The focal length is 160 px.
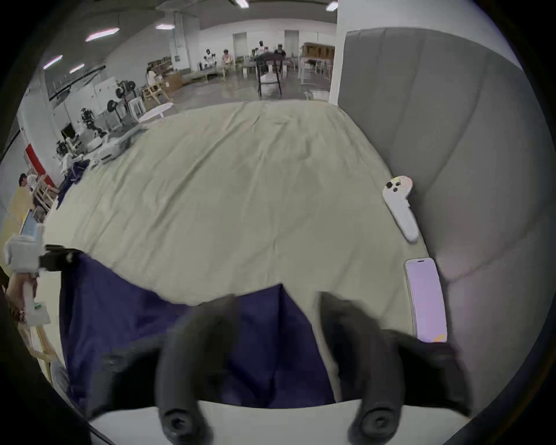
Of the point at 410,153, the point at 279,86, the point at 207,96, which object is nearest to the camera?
the point at 410,153

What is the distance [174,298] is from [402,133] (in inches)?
20.24

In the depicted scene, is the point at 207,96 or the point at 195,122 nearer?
the point at 195,122

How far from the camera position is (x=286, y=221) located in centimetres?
25.2

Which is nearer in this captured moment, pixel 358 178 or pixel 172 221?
pixel 172 221

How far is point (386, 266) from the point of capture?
0.685ft

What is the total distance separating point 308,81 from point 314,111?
3999mm

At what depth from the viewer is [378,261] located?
0.214 meters

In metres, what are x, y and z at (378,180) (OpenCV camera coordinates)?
(0.220, -0.095, 0.311)

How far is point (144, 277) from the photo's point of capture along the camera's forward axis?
19.6 cm

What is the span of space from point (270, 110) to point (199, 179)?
1.374 feet

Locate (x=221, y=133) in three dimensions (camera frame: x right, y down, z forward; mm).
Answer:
(-165, -262, 420)

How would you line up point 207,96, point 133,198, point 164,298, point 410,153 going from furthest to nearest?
point 207,96 → point 133,198 → point 410,153 → point 164,298

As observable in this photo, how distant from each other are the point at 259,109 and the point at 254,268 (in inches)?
23.14

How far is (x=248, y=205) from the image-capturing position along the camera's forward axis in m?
0.270

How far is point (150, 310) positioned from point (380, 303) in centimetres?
31.9

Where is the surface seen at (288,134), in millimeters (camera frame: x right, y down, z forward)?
(28, -241, 406)

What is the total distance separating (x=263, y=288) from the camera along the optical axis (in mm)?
198

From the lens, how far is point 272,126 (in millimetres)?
436

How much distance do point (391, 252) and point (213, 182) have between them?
13.50 inches

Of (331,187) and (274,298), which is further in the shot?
(331,187)

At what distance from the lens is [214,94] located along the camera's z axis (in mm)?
2646

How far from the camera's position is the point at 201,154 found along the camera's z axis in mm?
362
